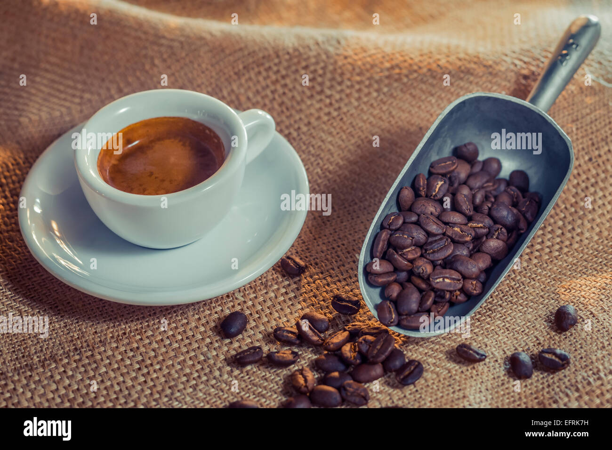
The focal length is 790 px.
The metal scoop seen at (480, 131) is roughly 6.4 cm across.
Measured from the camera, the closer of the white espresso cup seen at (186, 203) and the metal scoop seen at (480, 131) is the white espresso cup.
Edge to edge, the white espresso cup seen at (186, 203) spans 6.1 cm.
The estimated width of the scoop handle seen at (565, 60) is 1.3 cm.
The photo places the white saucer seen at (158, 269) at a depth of 31.3 cm.
